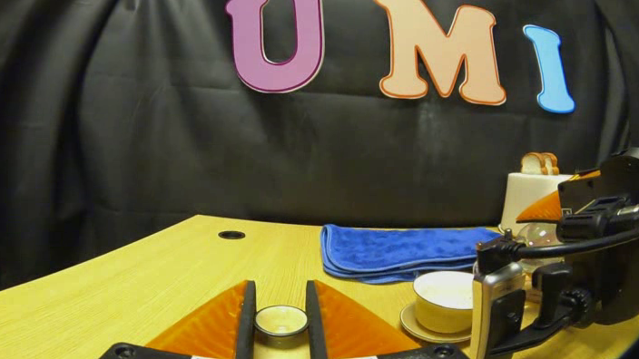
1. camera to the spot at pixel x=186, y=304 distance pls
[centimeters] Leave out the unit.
26.1
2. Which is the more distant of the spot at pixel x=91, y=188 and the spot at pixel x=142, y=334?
spot at pixel x=91, y=188
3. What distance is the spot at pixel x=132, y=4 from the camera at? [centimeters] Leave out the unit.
49.3
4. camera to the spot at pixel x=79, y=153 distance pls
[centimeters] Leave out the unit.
47.4
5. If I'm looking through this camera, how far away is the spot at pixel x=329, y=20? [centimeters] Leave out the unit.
60.3
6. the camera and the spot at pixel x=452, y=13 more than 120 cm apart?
No.
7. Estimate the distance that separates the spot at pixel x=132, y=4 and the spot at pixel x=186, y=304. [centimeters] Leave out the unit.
75.6
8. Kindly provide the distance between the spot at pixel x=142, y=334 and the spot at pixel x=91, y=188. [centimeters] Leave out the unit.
50.1
